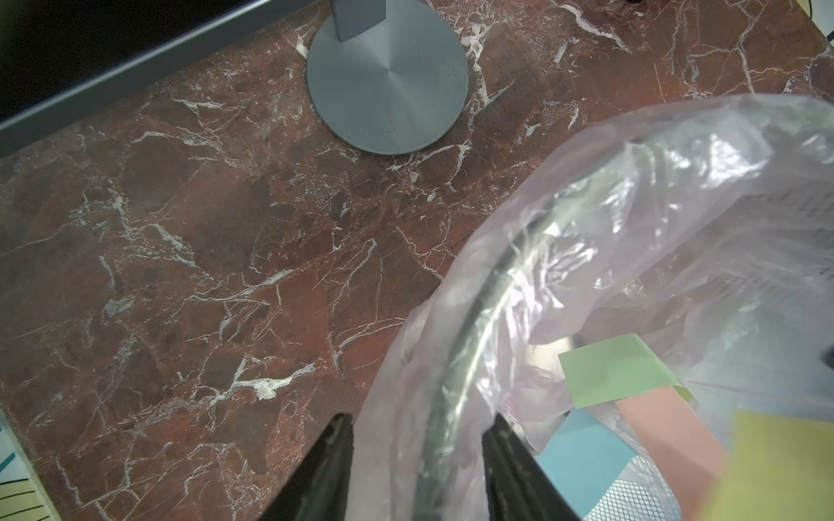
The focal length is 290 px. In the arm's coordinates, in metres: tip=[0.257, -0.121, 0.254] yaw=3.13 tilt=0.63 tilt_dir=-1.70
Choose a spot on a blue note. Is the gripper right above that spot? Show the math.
Blue note: pixel (582, 456)
Spot straight below the gripper: (416, 423)
Gap right in the picture ~ 0.148 m
Gap up in the picture ~ -0.076 m
Picture right, in the arm's axes = (cos(yaw), sin(yaw)) = (cos(3.13), sin(3.13)) = (-1.000, 0.012)
Picture up, in the arm's axes = (-sin(yaw), cos(yaw)) = (-0.012, -1.000)
Move = gap right * picture right + gap up * picture up = 0.148 * (-1.000, 0.012) + (-0.076) * (-0.012, -1.000) = (-0.147, 0.078) m
Goal = tip + move = (0.257, -0.121) + (-0.147, 0.078) = (0.110, -0.043) m
Distance to move = sqrt((-0.147)**2 + 0.078**2) = 0.166 m
Lined up (within 0.02 m)? 0.166 >= 0.02, so no
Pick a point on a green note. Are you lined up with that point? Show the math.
Green note: pixel (613, 377)
Spot straight below the gripper: (416, 423)
Gap right in the picture ~ 0.143 m
Gap up in the picture ~ -0.008 m, ignoring height (the point only appears above the landing spot because of the viewpoint)
Picture right, in the arm's axes = (cos(yaw), sin(yaw)) = (cos(3.13), sin(3.13)) = (-1.000, 0.012)
Picture up, in the arm's axes = (-sin(yaw), cos(yaw)) = (-0.012, -1.000)
Move = gap right * picture right + gap up * picture up = 0.143 * (-1.000, 0.012) + (-0.008) * (-0.012, -1.000) = (-0.143, 0.010) m
Goal = tip + move = (0.257, -0.121) + (-0.143, 0.010) = (0.114, -0.111) m
Distance to move = sqrt((-0.143)**2 + 0.010**2) = 0.143 m
Lined up (within 0.02 m)? 0.143 >= 0.02, so no
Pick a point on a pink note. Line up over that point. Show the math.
Pink note: pixel (663, 433)
Spot straight below the gripper: (416, 423)
Gap right in the picture ~ 0.163 m
Gap up in the picture ~ -0.038 m
Picture right, in the arm's axes = (cos(yaw), sin(yaw)) = (cos(3.13), sin(3.13)) = (-1.000, 0.012)
Picture up, in the arm's axes = (-sin(yaw), cos(yaw)) = (-0.012, -1.000)
Move = gap right * picture right + gap up * picture up = 0.163 * (-1.000, 0.012) + (-0.038) * (-0.012, -1.000) = (-0.163, 0.040) m
Goal = tip + move = (0.257, -0.121) + (-0.163, 0.040) = (0.094, -0.081) m
Distance to move = sqrt((-0.163)**2 + 0.040**2) = 0.168 m
Lined up already (within 0.02 m)? 0.168 >= 0.02, so no
